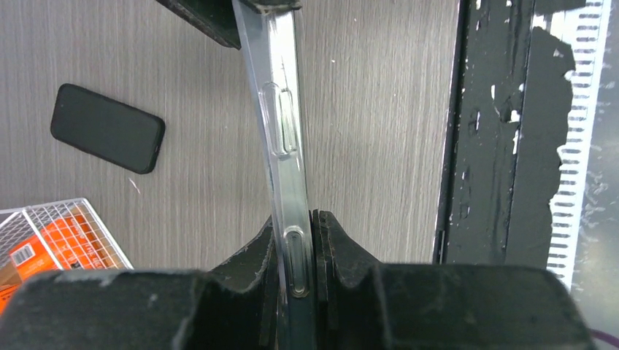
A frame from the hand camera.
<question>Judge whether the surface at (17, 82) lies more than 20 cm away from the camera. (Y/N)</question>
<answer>Y</answer>
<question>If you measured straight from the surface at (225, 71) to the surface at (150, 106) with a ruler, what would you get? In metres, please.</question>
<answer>Just about 0.108 m.</answer>
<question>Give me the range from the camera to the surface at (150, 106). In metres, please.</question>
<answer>The surface at (150, 106) sits about 0.393 m away.</answer>
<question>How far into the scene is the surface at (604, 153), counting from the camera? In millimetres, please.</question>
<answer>The depth is 314 mm.</answer>
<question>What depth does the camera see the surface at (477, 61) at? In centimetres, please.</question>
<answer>I'd say 32.9 cm.</answer>
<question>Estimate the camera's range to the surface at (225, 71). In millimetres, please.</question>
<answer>It's about 373 mm away.</answer>
